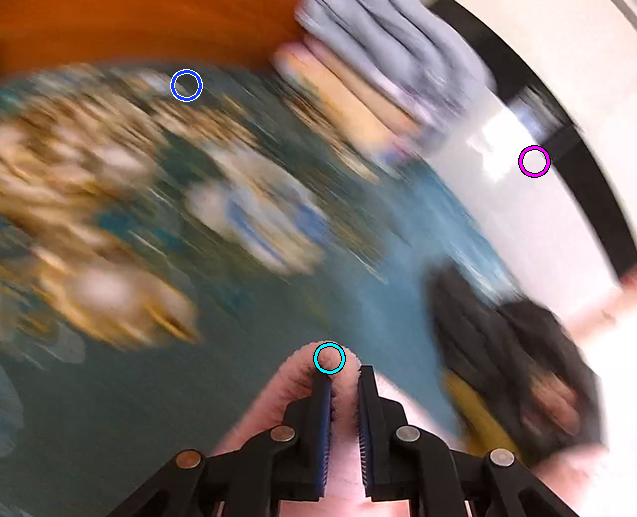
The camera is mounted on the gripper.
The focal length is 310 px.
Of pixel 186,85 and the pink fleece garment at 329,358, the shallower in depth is the pink fleece garment at 329,358.
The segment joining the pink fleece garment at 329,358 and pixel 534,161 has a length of 1412 mm.
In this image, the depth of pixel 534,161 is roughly 1056 mm.
